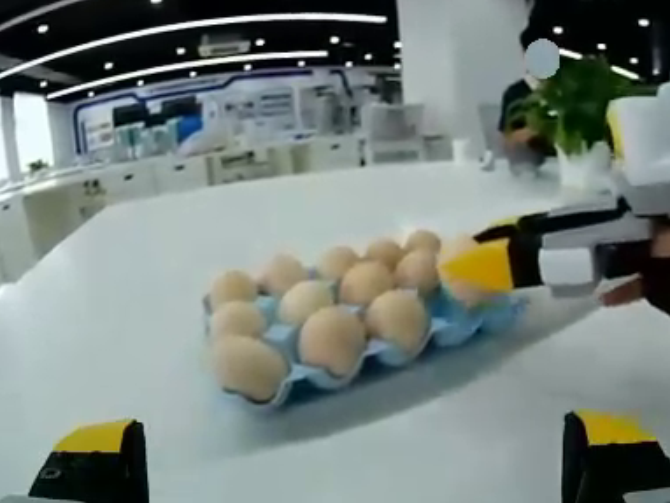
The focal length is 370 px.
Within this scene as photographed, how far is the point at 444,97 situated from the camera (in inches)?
132.73

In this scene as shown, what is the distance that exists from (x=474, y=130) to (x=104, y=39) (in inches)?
206.20

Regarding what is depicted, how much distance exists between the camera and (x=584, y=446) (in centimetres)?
7.1

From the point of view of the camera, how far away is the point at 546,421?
0.182 meters

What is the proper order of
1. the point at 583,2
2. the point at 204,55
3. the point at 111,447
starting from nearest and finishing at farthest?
the point at 111,447 → the point at 583,2 → the point at 204,55

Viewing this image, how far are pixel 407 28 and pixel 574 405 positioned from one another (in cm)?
446.2

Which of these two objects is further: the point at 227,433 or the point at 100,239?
the point at 100,239

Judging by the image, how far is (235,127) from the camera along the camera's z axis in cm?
342.6

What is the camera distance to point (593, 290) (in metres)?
0.179

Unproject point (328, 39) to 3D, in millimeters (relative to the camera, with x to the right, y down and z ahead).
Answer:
(-128, -3605, 5613)

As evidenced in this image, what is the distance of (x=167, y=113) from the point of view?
5.123m

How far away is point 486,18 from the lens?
3026 millimetres

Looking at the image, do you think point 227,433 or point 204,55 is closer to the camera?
point 227,433

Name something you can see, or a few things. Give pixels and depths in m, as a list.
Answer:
- large white table [299,486]: 0.164 m
- blue egg tray [470,323]: 0.245 m
- green plant [583,100]: 0.649 m

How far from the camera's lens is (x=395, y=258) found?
12.77 inches

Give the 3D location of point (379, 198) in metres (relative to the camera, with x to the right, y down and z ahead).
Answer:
(0.093, -0.110, 0.769)

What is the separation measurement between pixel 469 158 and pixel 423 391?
3.699 feet

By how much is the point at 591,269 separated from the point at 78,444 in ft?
0.769
